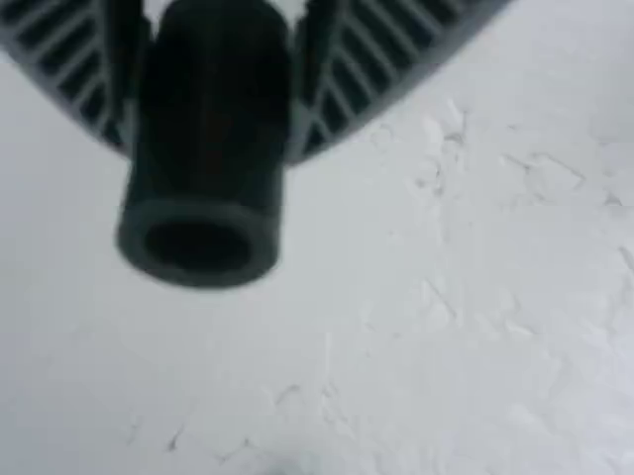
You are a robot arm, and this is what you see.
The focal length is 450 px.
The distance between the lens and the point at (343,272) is 23.0 cm.
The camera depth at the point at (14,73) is 21.6 cm.
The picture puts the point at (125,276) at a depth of 22.2 cm.
